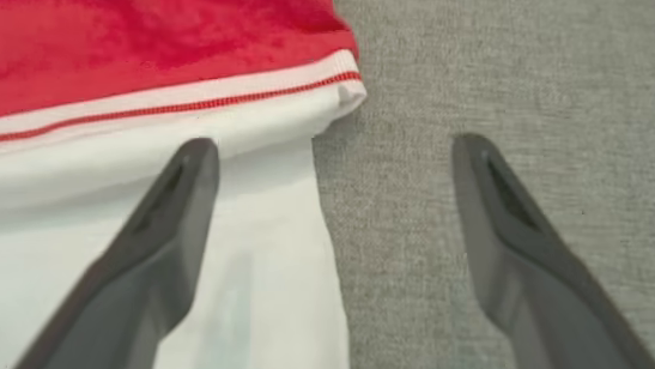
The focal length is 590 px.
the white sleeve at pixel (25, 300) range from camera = 13.4 centimeters
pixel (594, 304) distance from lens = 7.4 centimeters
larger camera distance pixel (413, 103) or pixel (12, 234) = Pixel (413, 103)
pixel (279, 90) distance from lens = 14.7 centimeters
